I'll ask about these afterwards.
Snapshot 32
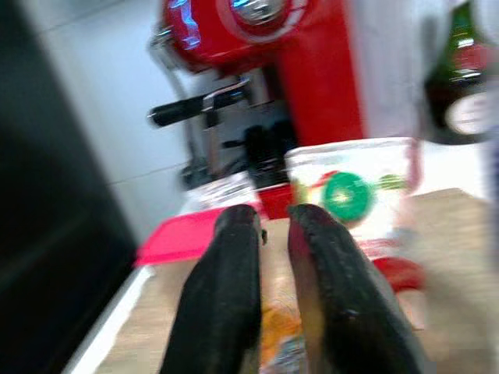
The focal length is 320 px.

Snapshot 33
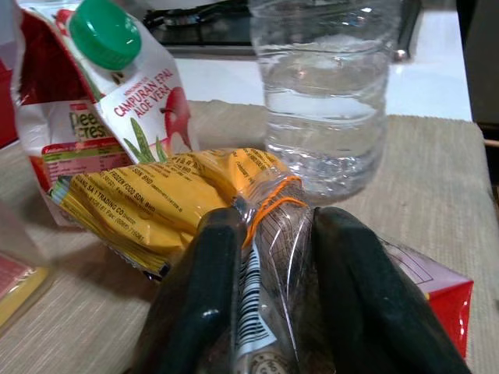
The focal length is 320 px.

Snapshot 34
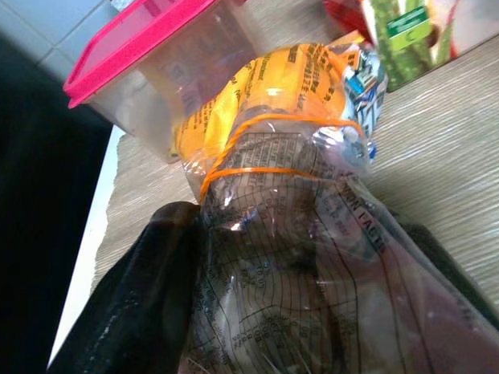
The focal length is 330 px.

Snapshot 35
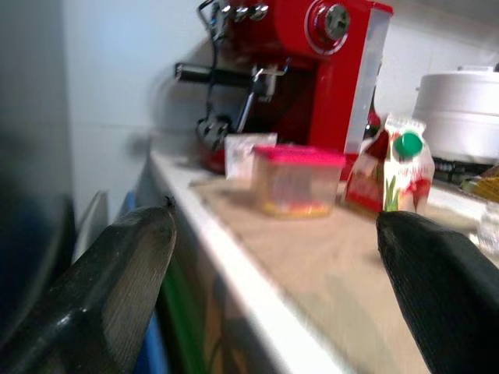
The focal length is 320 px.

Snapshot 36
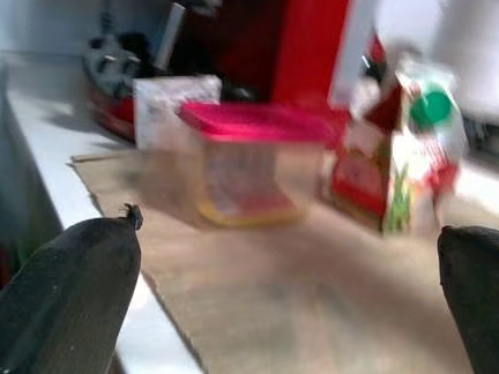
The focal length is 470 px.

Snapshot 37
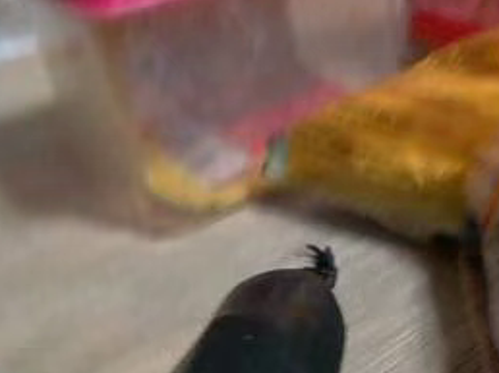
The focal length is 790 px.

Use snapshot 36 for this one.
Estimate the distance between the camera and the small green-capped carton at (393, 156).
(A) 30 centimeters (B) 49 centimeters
A
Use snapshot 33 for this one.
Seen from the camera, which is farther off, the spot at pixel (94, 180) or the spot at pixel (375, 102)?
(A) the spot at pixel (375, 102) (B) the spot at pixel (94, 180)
A
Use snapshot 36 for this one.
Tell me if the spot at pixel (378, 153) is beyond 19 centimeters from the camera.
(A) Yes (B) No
A
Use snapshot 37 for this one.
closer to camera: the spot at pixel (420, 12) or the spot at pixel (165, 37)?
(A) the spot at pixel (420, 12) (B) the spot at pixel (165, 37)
B
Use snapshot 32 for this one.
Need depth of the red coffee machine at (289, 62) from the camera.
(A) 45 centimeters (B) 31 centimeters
B
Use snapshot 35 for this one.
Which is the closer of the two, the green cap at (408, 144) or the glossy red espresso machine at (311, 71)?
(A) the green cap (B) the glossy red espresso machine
A
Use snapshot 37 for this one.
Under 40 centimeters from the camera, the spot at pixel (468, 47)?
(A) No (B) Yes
B
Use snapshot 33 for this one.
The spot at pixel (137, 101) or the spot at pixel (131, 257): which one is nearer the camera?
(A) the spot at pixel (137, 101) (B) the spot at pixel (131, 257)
B
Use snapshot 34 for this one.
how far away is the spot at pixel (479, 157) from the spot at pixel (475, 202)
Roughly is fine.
2 centimeters
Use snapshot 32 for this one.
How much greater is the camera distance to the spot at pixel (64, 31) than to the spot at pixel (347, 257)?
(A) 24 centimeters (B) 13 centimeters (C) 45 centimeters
C
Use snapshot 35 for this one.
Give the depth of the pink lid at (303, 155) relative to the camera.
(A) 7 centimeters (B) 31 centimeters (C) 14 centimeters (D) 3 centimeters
B
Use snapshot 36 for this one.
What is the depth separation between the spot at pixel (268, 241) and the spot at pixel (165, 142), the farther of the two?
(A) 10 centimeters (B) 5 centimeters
A
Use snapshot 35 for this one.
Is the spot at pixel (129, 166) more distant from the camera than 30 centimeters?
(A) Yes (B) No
A
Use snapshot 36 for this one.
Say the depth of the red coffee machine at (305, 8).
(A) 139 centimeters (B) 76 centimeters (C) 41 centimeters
C
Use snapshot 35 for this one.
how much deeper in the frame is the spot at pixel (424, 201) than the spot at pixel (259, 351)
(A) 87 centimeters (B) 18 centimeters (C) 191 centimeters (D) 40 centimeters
B
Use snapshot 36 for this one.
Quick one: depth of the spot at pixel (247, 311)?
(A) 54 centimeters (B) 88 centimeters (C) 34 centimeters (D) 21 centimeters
D
